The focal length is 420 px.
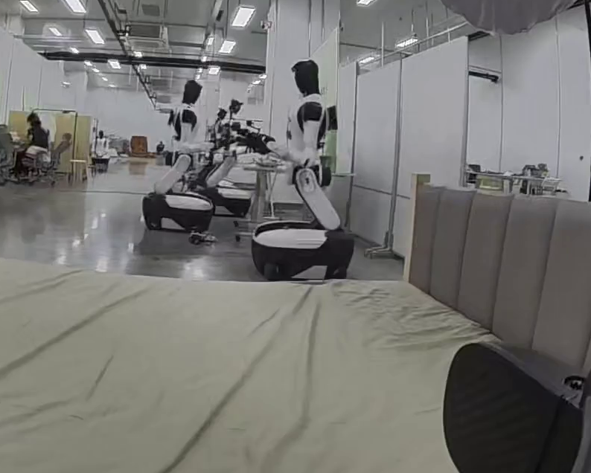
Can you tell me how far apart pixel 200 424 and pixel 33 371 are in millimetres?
305

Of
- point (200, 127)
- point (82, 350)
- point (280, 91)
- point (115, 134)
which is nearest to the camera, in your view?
point (82, 350)

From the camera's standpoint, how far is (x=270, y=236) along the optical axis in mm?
3014

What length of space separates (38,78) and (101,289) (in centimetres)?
808.7

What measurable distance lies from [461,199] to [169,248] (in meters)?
2.97

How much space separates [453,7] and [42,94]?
8279 mm

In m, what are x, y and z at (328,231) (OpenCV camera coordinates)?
(0.238, -0.031, 3.057)

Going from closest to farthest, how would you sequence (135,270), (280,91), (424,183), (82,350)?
1. (82,350)
2. (424,183)
3. (135,270)
4. (280,91)

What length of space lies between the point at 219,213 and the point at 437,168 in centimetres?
310.8

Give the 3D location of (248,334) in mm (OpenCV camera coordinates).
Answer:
(-101, 225, 956)

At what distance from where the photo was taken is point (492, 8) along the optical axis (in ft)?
4.12

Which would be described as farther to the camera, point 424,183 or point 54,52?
point 54,52

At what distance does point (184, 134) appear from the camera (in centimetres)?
407.3

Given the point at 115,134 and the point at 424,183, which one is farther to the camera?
the point at 115,134

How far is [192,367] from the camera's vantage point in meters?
0.77

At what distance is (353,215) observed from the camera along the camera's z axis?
188.71 inches

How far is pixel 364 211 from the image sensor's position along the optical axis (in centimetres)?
455.5

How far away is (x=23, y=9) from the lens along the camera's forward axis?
6447mm

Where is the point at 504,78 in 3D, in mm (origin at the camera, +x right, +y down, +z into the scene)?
(5045, -3373, 8830)

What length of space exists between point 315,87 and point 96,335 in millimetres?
2555

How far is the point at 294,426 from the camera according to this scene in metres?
0.63

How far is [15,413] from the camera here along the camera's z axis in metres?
0.50

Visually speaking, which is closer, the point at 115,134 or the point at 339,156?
the point at 339,156
